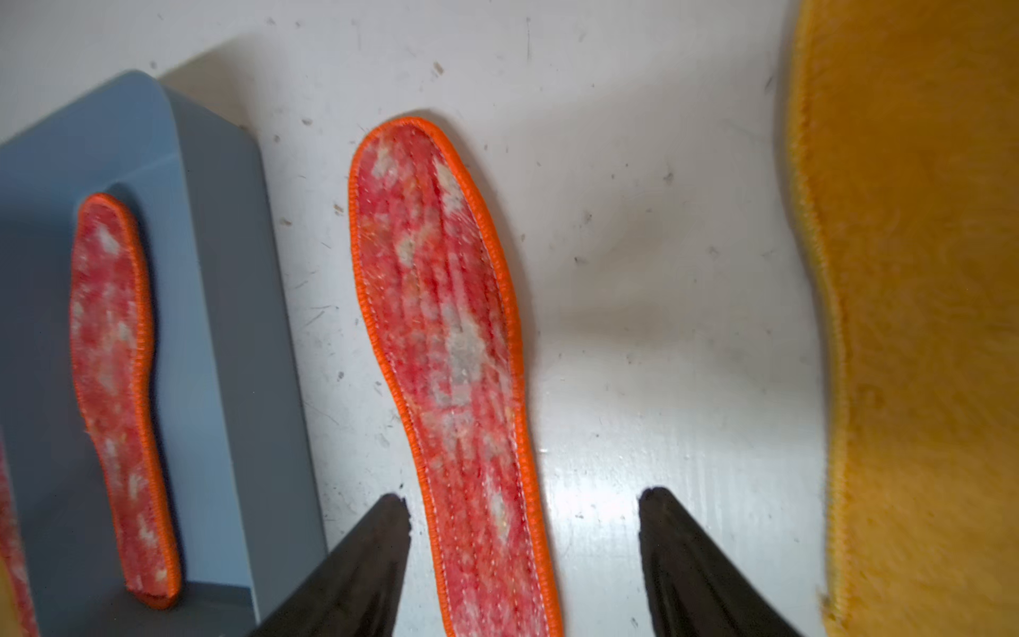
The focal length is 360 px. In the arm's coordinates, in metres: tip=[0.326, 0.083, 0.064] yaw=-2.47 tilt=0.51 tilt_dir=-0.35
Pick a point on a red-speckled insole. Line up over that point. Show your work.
Red-speckled insole: pixel (111, 303)
Spot straight below the gripper: (557, 435)
Error right in the image ≈ -0.262 m
Error up in the image ≈ 0.048 m
Image right, in the arm's axes = (cos(yaw), sin(yaw)) = (cos(-2.47), sin(-2.47)) = (-0.783, -0.622)
Image up, in the arm's axes = (-sin(yaw), cos(yaw)) = (0.622, -0.783)
Move = error right · image right + error up · image up = -0.262 · (-0.783, -0.622) + 0.048 · (0.622, -0.783) = (0.235, 0.125) m
Target = tip + move = (0.326, 0.083) + (0.235, 0.125) = (0.561, 0.208) m
Distance to move = √(0.235² + 0.125²) = 0.266 m
Lined up already (within 0.02 m)? 0.266 ≥ 0.02, so no
